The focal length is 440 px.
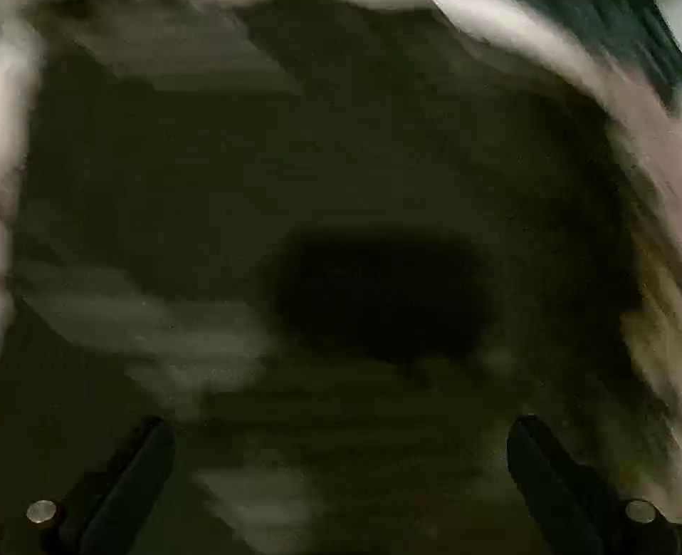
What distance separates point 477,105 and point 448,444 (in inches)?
9.70

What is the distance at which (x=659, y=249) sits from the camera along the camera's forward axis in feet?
1.06

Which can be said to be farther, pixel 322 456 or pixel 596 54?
pixel 596 54

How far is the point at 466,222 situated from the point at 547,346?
0.10 meters

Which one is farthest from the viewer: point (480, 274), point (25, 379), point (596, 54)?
point (596, 54)

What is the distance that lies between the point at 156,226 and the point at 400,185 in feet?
0.50

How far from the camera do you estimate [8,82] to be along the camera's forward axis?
24.6cm

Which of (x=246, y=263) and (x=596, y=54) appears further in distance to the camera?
(x=596, y=54)

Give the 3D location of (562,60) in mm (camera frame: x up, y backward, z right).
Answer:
(219, -359, 220)

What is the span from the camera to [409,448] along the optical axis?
233 millimetres

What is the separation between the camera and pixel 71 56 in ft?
0.85

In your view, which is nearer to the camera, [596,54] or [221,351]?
[221,351]

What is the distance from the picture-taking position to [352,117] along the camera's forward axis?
28.4cm

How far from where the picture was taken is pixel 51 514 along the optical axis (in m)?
0.06

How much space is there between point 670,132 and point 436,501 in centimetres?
52.1

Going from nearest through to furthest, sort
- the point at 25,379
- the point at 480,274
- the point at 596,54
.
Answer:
the point at 25,379, the point at 480,274, the point at 596,54

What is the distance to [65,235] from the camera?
22.4cm

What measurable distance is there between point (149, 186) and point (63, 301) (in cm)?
8.6

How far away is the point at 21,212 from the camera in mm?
221

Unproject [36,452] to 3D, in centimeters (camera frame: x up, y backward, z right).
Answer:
(-9.6, -18.7, -17.0)

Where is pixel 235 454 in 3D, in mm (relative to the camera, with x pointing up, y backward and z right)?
(-93, -214, -56)

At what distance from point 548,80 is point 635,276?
19.2 cm

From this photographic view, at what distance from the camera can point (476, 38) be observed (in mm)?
337
